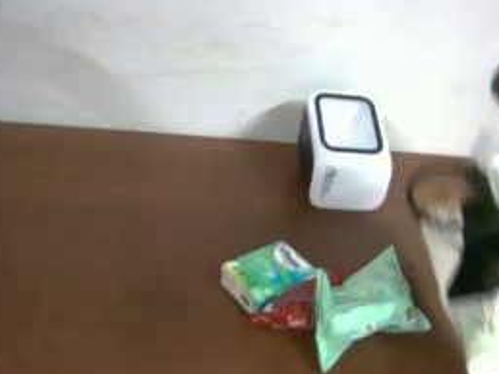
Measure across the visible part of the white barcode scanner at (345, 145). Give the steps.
Real size ≈ 13.4 cm
Edges: (345, 93), (345, 208)
Size in pixels = 208 - 93 = 115 px
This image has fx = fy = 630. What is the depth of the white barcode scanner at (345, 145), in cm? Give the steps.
Distance from the camera = focal length · real size / size in pixels = 630 · 13.4 / 115 = 73.4 cm
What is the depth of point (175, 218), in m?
0.660
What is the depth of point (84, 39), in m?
0.698
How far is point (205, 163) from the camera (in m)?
0.744
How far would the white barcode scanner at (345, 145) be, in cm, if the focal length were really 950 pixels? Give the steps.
Distance from the camera = focal length · real size / size in pixels = 950 · 13.4 / 115 = 110.7 cm
